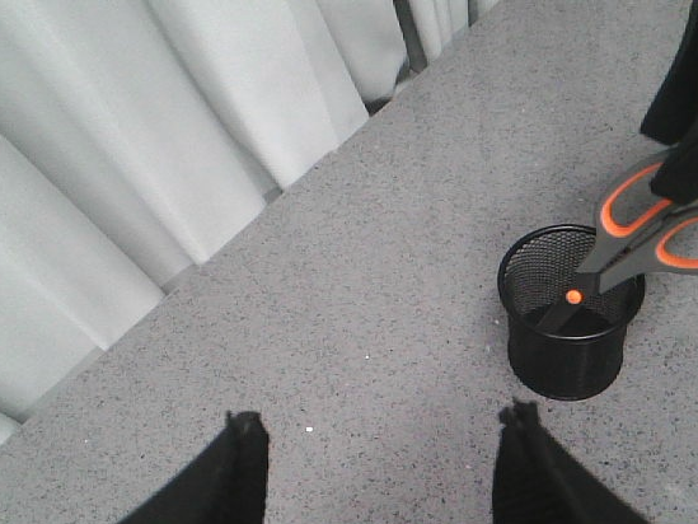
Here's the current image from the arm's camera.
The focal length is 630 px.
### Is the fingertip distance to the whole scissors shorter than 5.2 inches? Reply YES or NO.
NO

